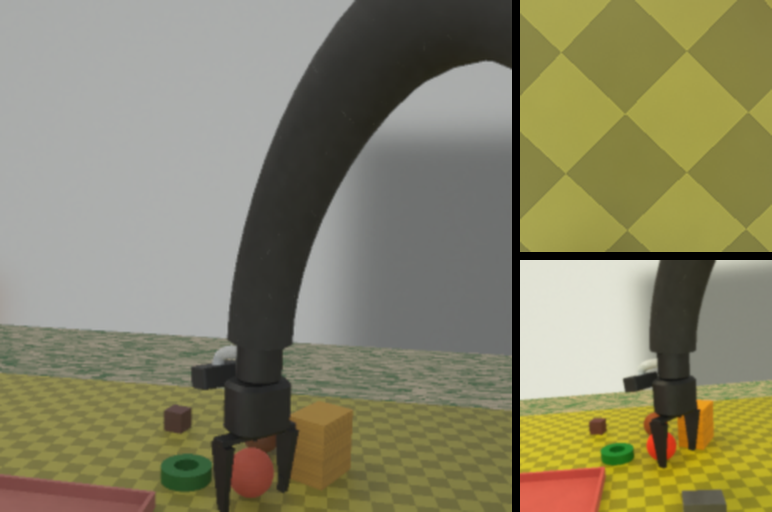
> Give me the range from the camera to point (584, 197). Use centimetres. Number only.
16.2
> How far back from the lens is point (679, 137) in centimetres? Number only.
15.7
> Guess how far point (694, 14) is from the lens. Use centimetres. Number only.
14.9
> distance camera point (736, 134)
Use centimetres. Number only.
15.7
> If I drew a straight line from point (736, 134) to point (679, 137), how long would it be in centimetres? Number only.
1.7
